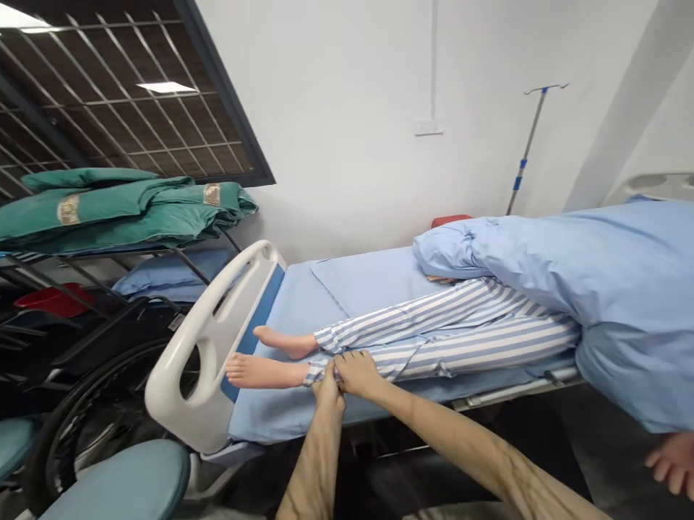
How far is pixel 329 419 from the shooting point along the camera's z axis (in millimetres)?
392

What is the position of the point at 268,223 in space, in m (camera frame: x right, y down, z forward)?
(-0.680, -0.433, 2.175)

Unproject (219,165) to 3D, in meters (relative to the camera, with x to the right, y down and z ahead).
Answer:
(-0.760, -0.761, 1.526)

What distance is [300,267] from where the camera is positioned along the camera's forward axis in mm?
1269

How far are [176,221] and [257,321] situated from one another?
2.147 ft

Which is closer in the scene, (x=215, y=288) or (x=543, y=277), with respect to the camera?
(x=543, y=277)

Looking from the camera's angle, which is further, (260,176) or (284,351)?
(260,176)

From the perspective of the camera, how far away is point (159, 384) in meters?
0.47

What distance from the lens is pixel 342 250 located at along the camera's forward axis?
1.72m

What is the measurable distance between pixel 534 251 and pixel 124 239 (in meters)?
1.58

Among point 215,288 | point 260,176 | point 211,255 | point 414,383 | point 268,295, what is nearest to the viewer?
point 414,383

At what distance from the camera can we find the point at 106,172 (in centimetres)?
120.6

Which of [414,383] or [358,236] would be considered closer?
[414,383]

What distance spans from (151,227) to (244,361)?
90.5 centimetres

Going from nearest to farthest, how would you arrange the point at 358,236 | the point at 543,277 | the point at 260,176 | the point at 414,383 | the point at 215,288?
the point at 543,277 < the point at 414,383 < the point at 215,288 < the point at 260,176 < the point at 358,236

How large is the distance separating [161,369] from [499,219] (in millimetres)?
1009

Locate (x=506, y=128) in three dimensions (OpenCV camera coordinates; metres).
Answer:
(0.930, -1.014, 1.185)

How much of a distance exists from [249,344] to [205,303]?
246mm

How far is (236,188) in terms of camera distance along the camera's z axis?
1.38 metres

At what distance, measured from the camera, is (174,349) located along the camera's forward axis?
0.52 metres

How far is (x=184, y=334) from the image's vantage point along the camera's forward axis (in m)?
0.56

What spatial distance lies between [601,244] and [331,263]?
105.0 centimetres

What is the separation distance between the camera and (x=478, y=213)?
1.63 m
